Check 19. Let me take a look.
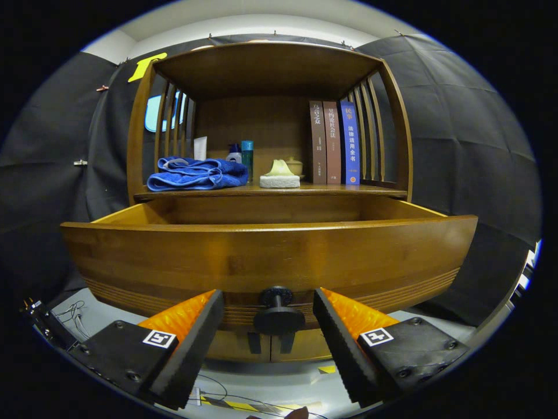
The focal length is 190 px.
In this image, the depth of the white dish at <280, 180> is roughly 331 millimeters.
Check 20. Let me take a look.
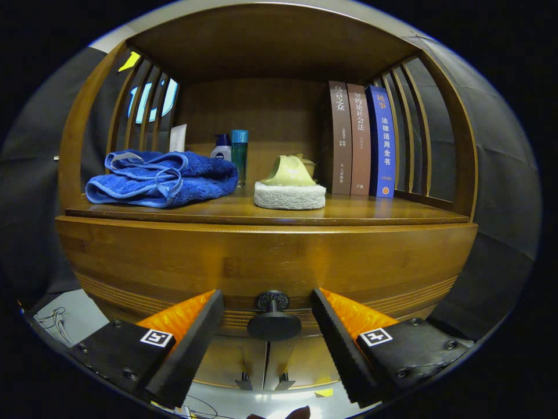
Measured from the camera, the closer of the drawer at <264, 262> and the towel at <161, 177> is the drawer.
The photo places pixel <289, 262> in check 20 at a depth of 133 millimeters.
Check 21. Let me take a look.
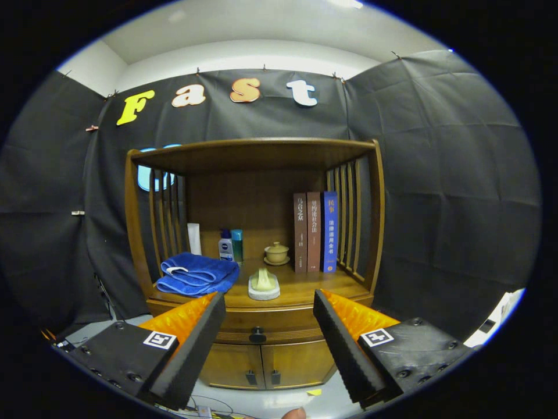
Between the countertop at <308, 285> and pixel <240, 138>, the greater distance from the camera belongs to pixel <240, 138>.
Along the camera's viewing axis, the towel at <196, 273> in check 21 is 414 millimeters out.
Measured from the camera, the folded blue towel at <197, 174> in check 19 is 334 millimeters away.
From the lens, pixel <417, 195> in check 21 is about 767 millimeters away.
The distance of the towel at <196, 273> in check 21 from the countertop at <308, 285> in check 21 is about 288 millimeters.
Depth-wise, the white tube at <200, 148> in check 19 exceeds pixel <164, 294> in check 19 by 405 millimeters.
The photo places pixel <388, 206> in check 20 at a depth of 222 millimeters.
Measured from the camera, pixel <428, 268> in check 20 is 147 millimeters away.
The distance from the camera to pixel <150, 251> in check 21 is 877 millimeters.
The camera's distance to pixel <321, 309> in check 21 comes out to 117 millimeters.
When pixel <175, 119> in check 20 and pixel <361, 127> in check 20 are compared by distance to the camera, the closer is pixel <361, 127> in check 20.
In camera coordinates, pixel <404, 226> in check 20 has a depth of 147 millimeters.
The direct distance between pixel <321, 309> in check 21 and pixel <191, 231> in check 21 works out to 591 millimeters.
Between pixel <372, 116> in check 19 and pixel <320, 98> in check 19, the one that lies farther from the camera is pixel <320, 98> in check 19.
